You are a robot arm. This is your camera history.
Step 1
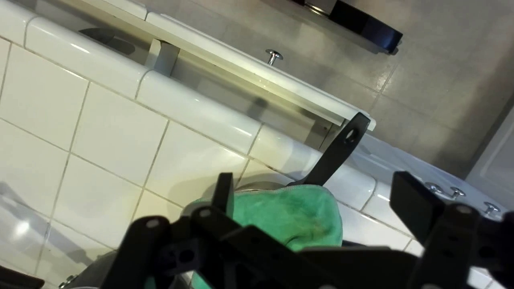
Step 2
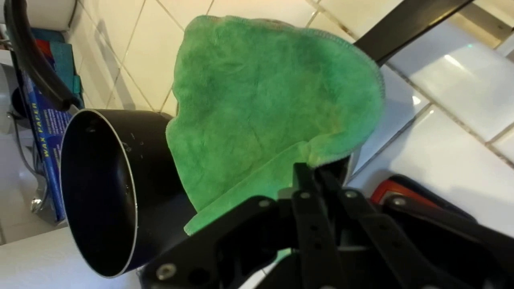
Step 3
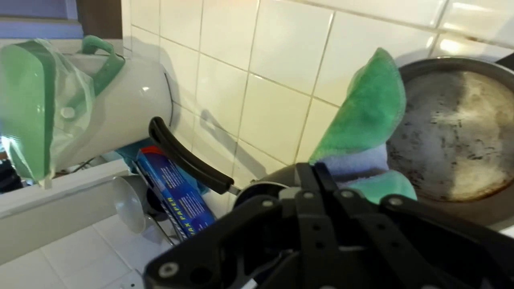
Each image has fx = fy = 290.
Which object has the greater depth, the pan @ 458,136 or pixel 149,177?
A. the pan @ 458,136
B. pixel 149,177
B
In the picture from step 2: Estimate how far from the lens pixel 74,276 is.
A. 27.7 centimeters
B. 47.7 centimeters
B
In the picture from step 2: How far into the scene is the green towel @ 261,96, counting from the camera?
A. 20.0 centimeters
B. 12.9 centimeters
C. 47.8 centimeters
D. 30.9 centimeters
A
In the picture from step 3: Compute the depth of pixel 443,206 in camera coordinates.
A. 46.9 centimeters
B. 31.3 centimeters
B
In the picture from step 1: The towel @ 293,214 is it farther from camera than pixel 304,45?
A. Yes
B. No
B
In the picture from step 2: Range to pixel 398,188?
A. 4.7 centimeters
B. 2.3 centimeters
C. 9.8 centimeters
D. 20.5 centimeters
D
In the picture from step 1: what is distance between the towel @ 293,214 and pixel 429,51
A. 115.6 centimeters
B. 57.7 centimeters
A
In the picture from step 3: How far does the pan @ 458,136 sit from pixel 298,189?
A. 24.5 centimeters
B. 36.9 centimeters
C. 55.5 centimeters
A
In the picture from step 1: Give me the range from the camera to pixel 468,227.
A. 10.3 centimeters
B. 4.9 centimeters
A
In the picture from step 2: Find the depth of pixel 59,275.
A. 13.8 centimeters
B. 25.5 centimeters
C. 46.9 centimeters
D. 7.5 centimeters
C
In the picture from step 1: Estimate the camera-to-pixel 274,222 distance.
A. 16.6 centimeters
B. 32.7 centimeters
B
